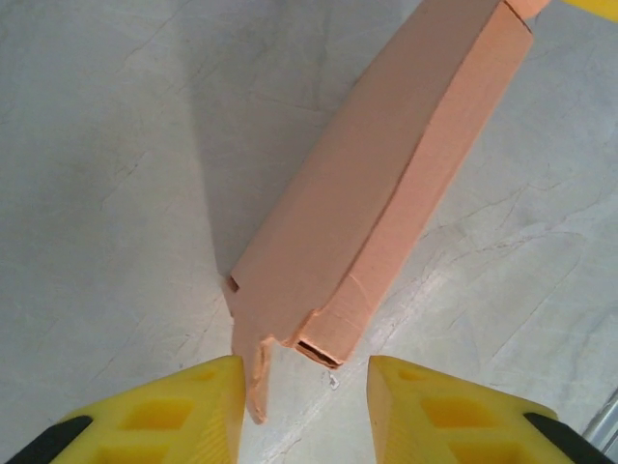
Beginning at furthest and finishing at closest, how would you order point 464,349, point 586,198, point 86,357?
1. point 586,198
2. point 464,349
3. point 86,357

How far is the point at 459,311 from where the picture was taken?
9.82 inches

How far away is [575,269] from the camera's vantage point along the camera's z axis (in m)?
0.27

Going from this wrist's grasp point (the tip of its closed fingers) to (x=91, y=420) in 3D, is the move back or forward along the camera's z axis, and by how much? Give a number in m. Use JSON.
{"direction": "back", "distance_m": 0.031}

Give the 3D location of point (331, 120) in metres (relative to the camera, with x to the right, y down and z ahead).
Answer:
(0.017, -0.068, 0.229)

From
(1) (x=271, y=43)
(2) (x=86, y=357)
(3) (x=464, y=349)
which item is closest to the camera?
(2) (x=86, y=357)

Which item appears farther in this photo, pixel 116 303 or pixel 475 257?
pixel 475 257

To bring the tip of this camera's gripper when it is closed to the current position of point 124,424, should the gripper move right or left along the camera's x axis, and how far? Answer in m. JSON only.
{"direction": "left", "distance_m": 0.031}

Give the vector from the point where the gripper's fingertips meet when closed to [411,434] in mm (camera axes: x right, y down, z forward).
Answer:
(16, -3, -33)

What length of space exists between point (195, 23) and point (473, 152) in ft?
0.64

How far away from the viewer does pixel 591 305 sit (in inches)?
10.82

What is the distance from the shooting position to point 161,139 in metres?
0.21

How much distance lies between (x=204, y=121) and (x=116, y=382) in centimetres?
15.1

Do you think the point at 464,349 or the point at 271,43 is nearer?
the point at 271,43

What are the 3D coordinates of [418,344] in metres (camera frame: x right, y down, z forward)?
(0.074, 0.071, 0.242)

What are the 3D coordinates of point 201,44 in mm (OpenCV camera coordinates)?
(-59, -109, 218)

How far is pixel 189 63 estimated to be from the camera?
0.710ft

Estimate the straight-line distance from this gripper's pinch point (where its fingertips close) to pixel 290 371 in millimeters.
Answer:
137

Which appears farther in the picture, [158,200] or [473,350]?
[473,350]

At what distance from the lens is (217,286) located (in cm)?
21.5

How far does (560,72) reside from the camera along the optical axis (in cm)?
27.8

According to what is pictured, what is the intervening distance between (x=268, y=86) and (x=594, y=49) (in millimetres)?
254

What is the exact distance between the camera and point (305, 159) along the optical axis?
8.76 inches

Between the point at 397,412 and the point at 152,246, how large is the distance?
6.86 inches

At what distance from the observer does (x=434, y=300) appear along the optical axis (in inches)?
9.67

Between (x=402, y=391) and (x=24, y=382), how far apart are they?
0.674 ft
